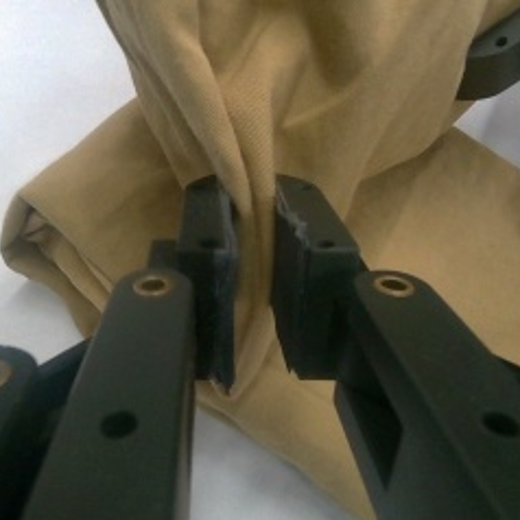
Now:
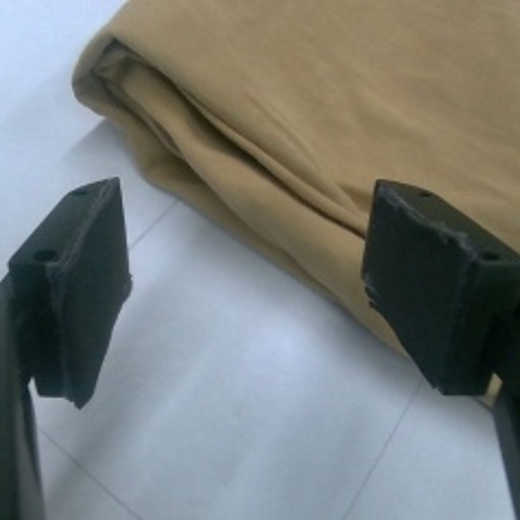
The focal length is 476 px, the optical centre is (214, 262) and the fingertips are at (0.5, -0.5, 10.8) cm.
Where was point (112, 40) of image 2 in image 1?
[28, 206]
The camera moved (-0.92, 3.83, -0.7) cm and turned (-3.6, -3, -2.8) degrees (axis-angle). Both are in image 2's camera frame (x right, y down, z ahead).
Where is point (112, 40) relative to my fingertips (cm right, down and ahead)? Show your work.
Match in image 1: (28, 206)
Lens distortion: small
Corrected for the turn = (28, 206) rotated by (3.6, 3, 2.8) degrees = (58, 168)
Disparity in y = 168 - 40 = 128 px
Pixels from centre = 168 - 262 = -94 px
Depth = (focal length × move down - pixels from centre × move ahead) / disparity = (476 × 3.83 - (-94) × (-0.7)) / 128 = (1823.08 - 65.8) / 128 = 1757.28 / 128 = 13.7 cm
Right of the camera = (x - centre x) × depth / focal length = (112 - 214) × 13.7 / 476 = -2.9 cm
Down from the camera = (y - centre y) × depth / focal length = (40 - 262) × 13.7 / 476 = -6.4 cm
From the fingertips = (right, down, depth) - fingertips = (-2.9, -6.4, 13.7) - (0.5, -0.5, 10.8) = (-3.4, -5.9, 2.9) cm
Between the fingers? no
